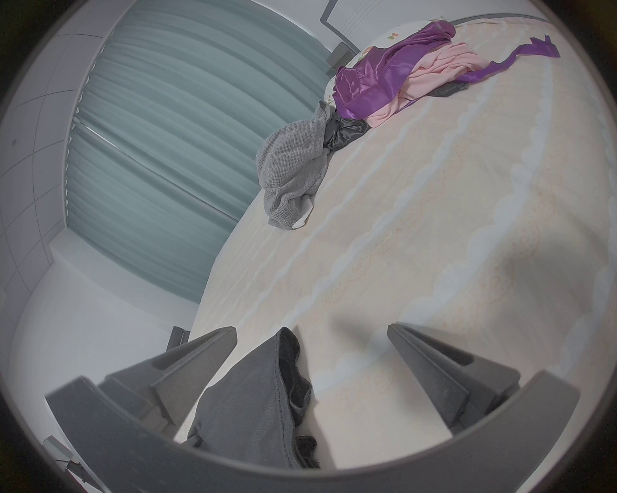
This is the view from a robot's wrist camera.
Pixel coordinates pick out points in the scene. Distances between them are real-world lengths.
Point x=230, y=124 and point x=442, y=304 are 60.7 in apart.
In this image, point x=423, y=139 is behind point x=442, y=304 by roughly 2.4 in.
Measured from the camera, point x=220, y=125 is 40.8 in away.
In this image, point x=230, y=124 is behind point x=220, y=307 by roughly 23.6 in.
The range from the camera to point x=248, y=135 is 44.4 in.
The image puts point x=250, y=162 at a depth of 49.4 in.
